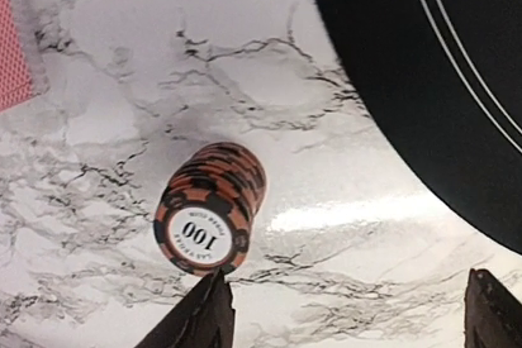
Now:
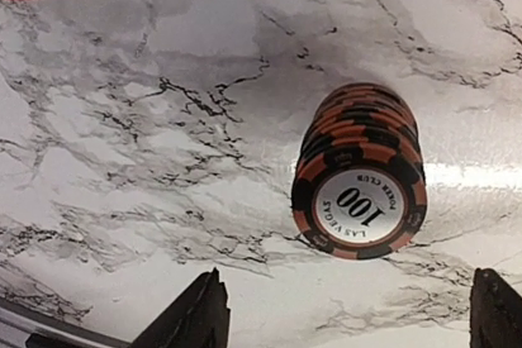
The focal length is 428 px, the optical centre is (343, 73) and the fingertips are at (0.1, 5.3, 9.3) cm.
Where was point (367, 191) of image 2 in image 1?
[200, 223]
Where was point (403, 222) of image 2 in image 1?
[233, 244]
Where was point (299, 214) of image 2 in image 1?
[163, 246]
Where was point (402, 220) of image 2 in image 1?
[232, 243]
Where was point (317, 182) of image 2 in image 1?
[165, 221]
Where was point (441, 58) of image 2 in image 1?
[270, 112]
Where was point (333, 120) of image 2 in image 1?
[175, 176]
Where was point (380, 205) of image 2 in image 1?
[213, 233]
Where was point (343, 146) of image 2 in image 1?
[175, 193]
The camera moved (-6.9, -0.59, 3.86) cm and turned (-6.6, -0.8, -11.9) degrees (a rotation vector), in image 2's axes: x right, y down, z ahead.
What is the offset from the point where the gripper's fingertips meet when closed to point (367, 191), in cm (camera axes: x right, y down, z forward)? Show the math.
Match in image 1: (200, 223)
Lens distortion: too large to triangulate
Depth by eye ≈ 11.9 cm
Right of the camera = (x − centre x) × depth / focal length = (367 − 343) × 11.9 / 428 = 0.7 cm
Down from the camera = (y − centre y) × depth / focal length = (191 − 73) × 11.9 / 428 = 3.3 cm
From the fingertips = (right, down, depth) − fingertips = (0.7, 3.3, 11.9) − (0.1, 5.3, 9.3) = (0.6, -2.0, 2.6) cm
Between the fingers? no
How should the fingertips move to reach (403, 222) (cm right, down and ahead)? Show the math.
Match in image 1: (233, 244)
Lens distortion: too large to triangulate
Depth by eye ≈ 12.1 cm
Right of the camera ≈ 1.8 cm
Down from the camera ≈ 4.4 cm
From the fingertips = (right, down, depth) − fingertips = (1.8, 4.4, 12.1) − (0.1, 5.3, 9.3) = (1.7, -0.9, 2.8) cm
Between the fingers? no
